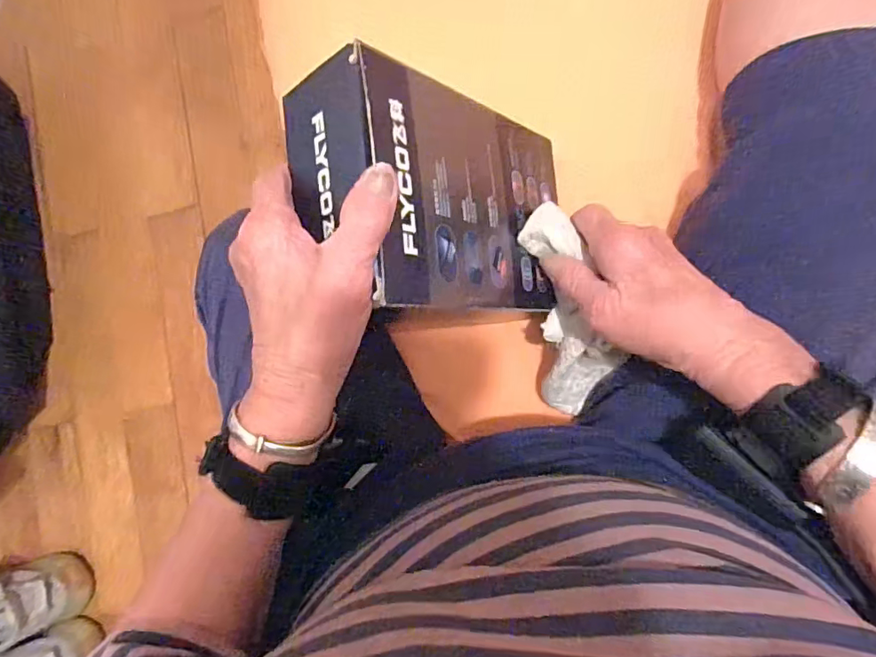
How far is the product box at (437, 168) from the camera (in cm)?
34.1
